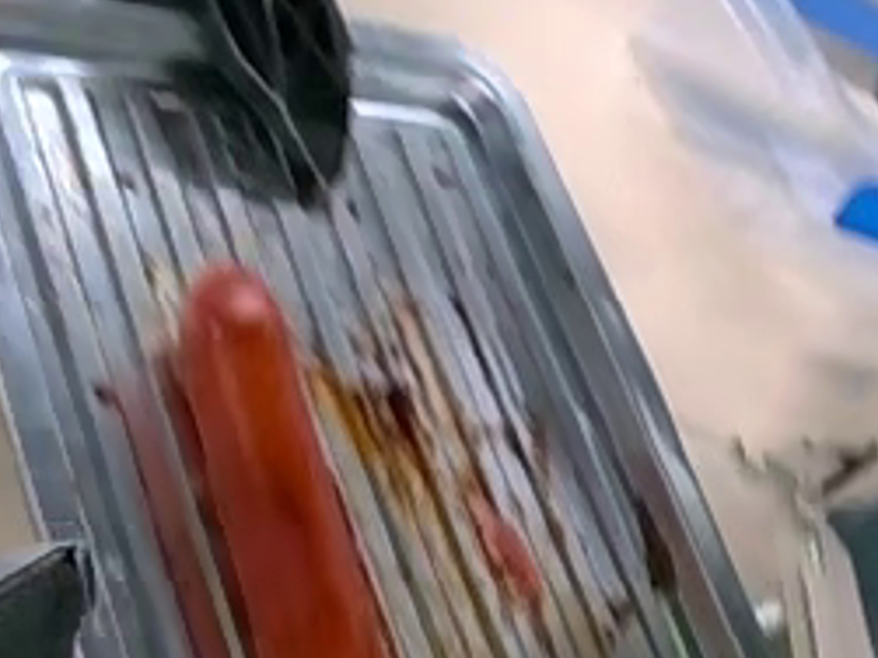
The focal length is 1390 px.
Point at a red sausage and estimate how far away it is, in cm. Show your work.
Pixel: (306, 600)
Endpoints: (236, 599), (363, 560)
Apparent size = √((363 − 236)² + (599 − 560)²) = 133 px
Actual size ≈ 2.0 cm
Distance from the camera = focal length × actual size / apparent size = 1390 × 2.0 / 133 = 20.9 cm
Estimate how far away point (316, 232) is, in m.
0.269
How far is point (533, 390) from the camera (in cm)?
29.3
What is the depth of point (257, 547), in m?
0.214
